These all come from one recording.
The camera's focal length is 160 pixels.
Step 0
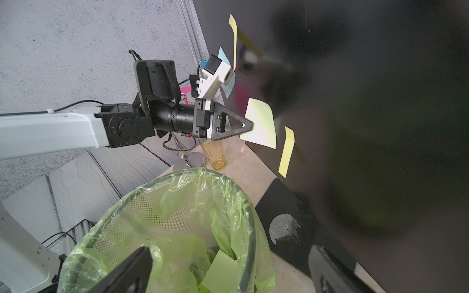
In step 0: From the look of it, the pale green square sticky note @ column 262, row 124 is 11.5 inches from the camera.
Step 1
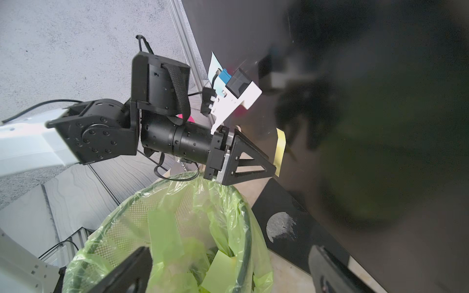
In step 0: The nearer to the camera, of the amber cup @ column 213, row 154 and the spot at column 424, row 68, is the spot at column 424, row 68.
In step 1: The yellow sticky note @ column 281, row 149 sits 10.2 inches from the camera.
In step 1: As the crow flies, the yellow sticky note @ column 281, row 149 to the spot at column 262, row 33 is 5.8 inches.
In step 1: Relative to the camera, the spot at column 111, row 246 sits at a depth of 9.8 inches.
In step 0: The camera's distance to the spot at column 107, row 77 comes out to 22.0 inches.
